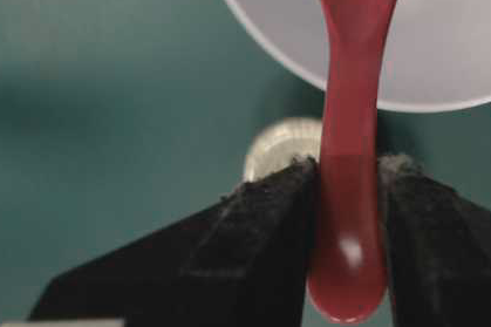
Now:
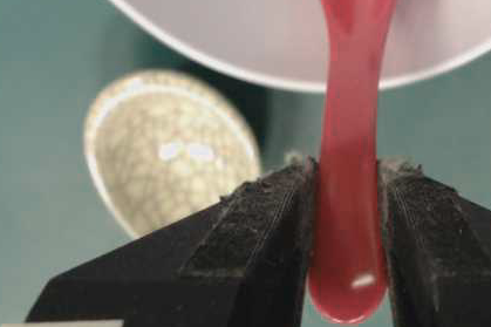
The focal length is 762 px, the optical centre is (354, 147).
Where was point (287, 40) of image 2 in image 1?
[405, 79]
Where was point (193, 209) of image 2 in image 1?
hidden
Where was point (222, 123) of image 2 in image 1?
hidden
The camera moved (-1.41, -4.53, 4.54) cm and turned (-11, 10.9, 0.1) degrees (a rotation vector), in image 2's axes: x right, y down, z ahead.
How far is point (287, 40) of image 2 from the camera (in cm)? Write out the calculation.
Match in image 1: (405, 79)
Lens distortion: small
Corrected for the turn = (405, 79) rotated by (11, -10.9, -0.1) degrees = (258, -74)
Shift in y = -74 − 40 = -114 px
Pixels from centre = -74 − 147 = -221 px
Depth = (focal length × move down − pixels from centre × move ahead) / shift = (762 × (-4.53) − (-221) × 4.54) / (-114) = (-3451.86 − (-1003.34)) / (-114) = -2448.52 / (-114) = 21.5 cm
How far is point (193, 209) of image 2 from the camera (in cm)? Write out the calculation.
Match in image 1: hidden, so can't triangulate
Estimated depth ≈ 30.1 cm
